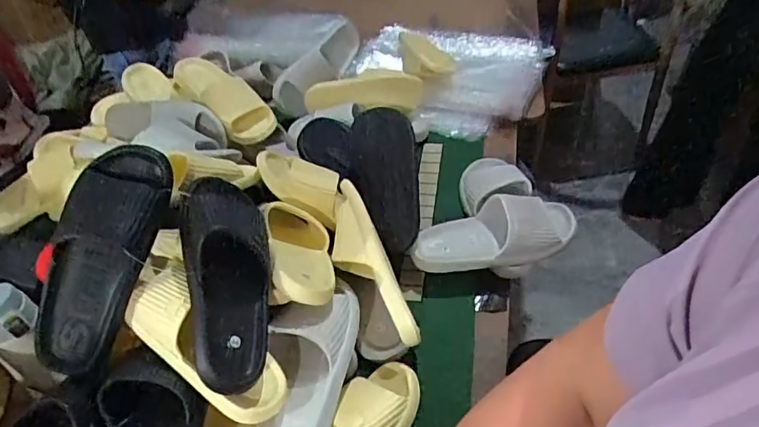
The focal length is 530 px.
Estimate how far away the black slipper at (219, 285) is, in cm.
65.4
